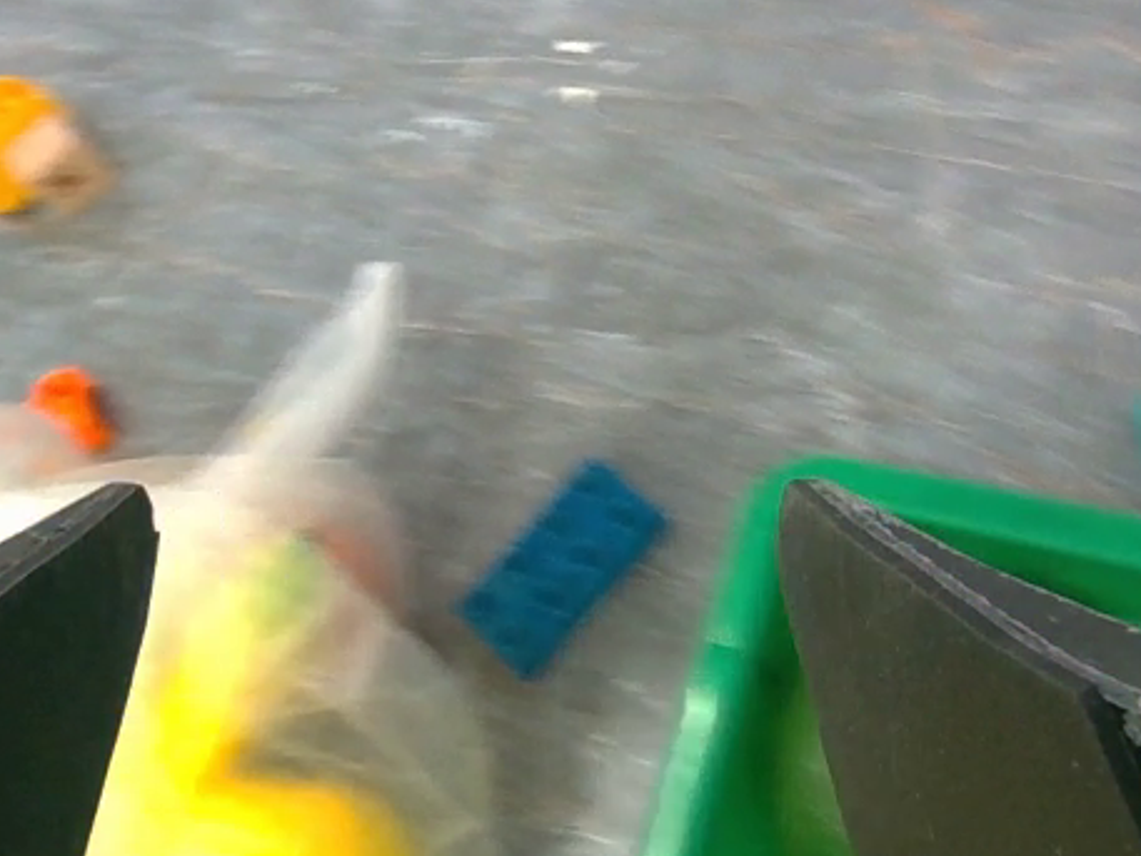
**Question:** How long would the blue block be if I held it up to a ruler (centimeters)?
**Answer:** About 6.4 centimetres

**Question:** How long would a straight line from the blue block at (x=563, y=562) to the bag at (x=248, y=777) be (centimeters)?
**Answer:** About 11.2 centimetres

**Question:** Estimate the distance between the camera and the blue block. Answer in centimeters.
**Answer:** About 32.3 centimetres

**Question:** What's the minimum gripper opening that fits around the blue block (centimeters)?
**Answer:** About 3.3 centimetres

